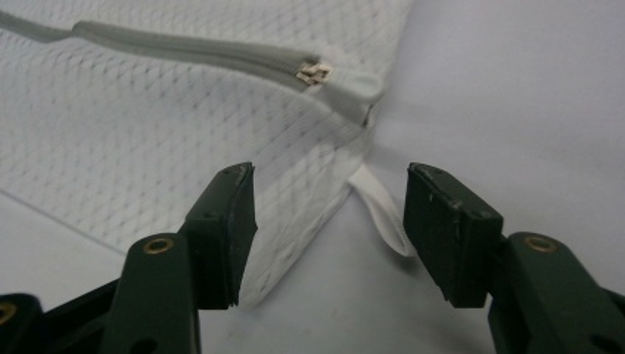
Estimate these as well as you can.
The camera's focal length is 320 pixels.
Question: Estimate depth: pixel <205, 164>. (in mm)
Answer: 161 millimeters

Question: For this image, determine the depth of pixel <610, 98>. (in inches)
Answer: 5.2 inches

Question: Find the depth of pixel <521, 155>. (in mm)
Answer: 136 millimeters

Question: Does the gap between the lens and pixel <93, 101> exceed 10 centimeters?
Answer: yep

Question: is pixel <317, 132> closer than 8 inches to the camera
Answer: yep

